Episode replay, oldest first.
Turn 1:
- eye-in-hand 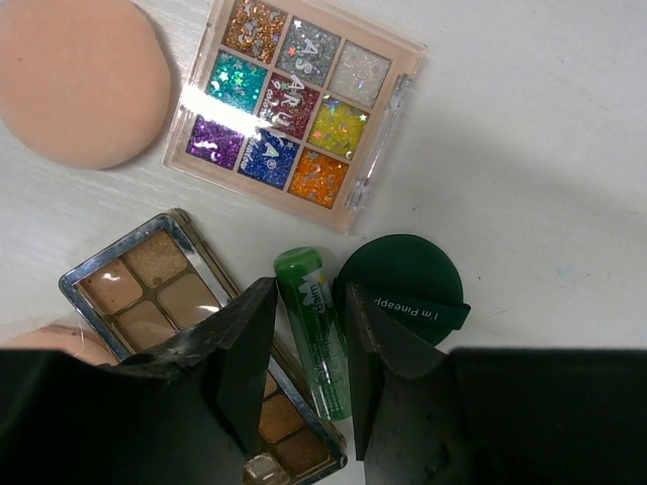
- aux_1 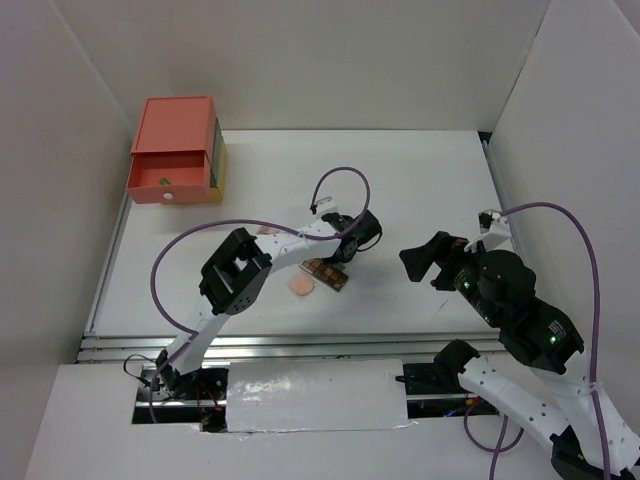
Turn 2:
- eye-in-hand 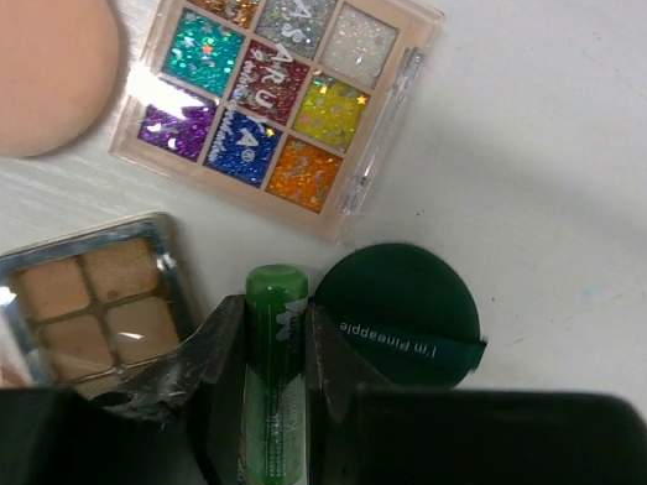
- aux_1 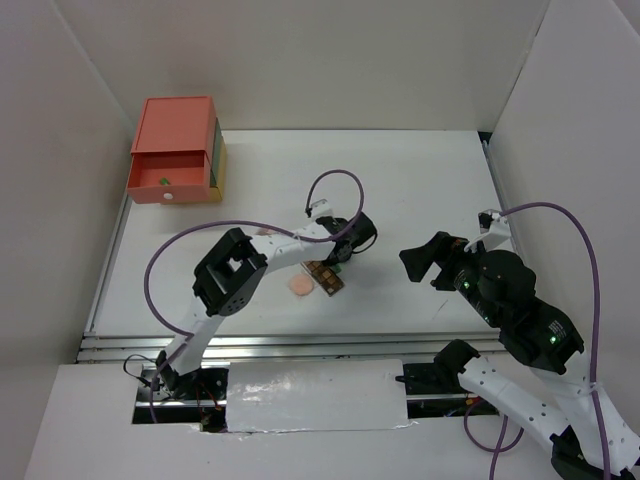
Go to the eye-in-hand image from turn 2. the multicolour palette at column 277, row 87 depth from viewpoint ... 13.5 centimeters
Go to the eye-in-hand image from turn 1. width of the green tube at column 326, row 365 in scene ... 1.8 centimeters
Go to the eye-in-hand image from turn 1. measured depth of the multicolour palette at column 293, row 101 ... 13.3 centimeters
